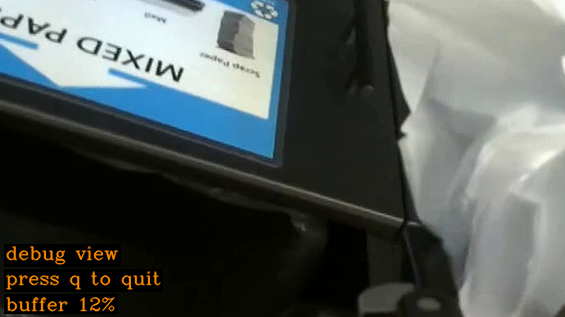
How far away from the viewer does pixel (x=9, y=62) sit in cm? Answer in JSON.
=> {"estimate_cm": 45.0}
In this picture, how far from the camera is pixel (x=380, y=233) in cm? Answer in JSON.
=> {"estimate_cm": 48.0}
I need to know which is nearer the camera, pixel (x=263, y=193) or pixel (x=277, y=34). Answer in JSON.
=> {"estimate": "pixel (x=263, y=193)"}
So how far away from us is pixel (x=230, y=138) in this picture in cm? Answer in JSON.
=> {"estimate_cm": 47.2}
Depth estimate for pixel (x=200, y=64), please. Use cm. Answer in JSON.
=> {"estimate_cm": 51.8}
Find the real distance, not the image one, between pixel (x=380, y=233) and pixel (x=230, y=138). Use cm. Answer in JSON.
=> {"estimate_cm": 12.0}
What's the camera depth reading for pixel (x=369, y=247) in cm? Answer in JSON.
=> {"estimate_cm": 45.8}
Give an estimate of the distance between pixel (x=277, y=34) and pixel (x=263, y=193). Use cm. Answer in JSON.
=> {"estimate_cm": 17.6}
